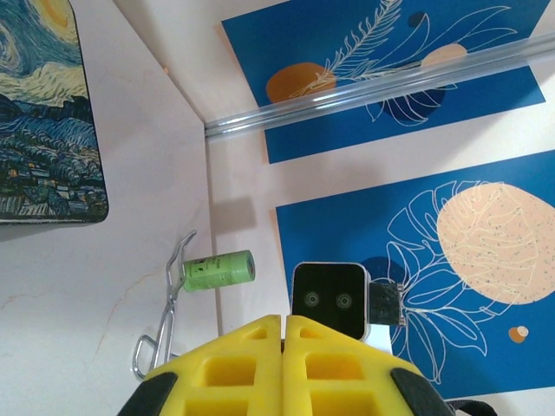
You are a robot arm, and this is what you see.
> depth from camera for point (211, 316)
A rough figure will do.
About 61 centimetres.
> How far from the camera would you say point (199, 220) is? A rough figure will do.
About 65 centimetres.
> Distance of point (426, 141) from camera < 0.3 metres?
No.
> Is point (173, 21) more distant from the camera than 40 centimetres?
Yes.
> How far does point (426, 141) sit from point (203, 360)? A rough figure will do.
About 79 centimetres.
